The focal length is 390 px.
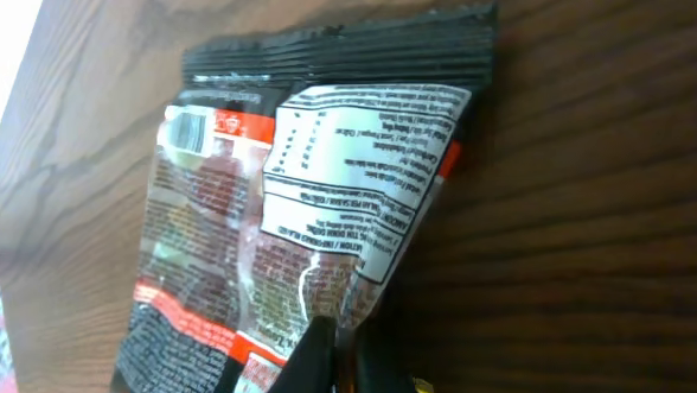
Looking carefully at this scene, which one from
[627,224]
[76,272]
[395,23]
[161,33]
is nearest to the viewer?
[627,224]

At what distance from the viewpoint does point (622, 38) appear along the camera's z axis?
0.064m

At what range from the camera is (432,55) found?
0.082 m

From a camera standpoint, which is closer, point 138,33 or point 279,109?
point 279,109

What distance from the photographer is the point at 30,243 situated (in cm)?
35.2

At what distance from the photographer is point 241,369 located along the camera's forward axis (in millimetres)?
107

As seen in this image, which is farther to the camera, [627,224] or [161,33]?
[161,33]

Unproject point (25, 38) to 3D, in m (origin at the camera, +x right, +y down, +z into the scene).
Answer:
(-0.256, -0.125, 0.299)

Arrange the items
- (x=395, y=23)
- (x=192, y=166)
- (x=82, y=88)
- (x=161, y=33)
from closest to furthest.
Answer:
(x=395, y=23) → (x=192, y=166) → (x=161, y=33) → (x=82, y=88)

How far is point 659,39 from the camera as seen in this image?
2.42 inches

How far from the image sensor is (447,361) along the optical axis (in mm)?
89

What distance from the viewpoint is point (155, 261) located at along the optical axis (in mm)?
135

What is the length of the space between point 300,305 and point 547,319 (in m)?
0.054

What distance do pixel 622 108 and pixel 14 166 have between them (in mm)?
475

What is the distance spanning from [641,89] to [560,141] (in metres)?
0.014

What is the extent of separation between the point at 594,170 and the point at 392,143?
0.038 metres

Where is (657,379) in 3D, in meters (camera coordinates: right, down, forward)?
(0.052, 0.031, 0.065)

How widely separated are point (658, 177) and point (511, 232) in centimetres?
2.5

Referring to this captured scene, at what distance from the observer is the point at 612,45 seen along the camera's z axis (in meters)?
0.065

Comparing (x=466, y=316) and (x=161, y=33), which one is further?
(x=161, y=33)

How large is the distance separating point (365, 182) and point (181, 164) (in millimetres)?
73

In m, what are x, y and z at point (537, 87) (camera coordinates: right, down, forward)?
(0.036, -0.021, 0.073)

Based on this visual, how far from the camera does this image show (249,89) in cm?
11.7
